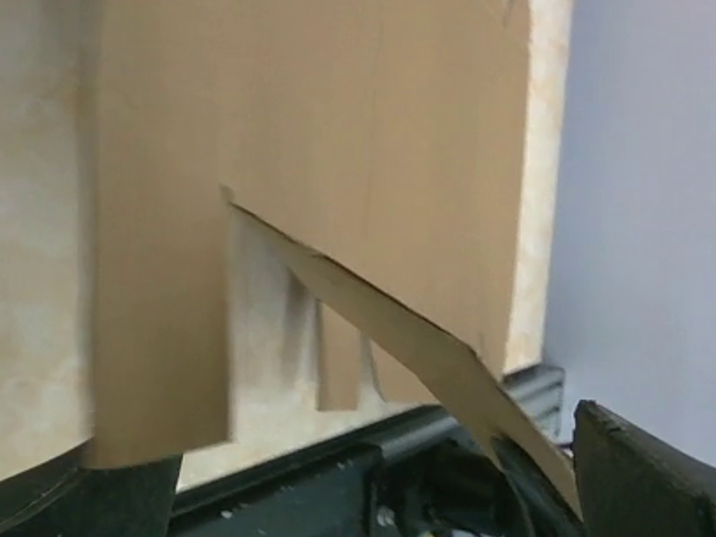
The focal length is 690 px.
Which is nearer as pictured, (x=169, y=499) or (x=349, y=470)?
(x=169, y=499)

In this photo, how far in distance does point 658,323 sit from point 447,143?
0.366 m

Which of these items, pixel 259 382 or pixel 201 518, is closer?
pixel 201 518

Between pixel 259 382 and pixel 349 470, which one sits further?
pixel 349 470

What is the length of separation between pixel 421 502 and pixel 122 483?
431mm

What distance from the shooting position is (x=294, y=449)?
398 millimetres

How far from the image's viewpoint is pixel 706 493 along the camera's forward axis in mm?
89

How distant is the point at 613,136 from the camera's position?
2.468 ft

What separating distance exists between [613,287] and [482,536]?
365mm

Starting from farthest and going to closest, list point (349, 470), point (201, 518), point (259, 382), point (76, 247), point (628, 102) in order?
point (628, 102), point (349, 470), point (259, 382), point (201, 518), point (76, 247)

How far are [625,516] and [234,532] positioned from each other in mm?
289

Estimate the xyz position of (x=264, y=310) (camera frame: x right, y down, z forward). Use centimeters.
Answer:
(-5.0, 2.3, 36.9)

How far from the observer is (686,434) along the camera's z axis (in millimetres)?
710

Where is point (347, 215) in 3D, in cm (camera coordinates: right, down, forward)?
(-0.6, -3.0, 41.0)

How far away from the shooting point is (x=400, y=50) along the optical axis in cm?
44.6

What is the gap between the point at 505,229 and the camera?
2.048 ft

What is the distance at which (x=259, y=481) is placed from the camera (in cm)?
37.7

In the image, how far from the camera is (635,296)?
0.739 m

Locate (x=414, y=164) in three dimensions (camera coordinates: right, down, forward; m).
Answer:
(0.038, -0.069, 0.473)

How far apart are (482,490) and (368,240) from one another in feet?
0.673

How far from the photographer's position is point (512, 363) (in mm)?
672

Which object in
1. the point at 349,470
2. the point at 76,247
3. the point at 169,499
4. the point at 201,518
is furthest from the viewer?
the point at 349,470

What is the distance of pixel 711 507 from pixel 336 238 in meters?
0.327
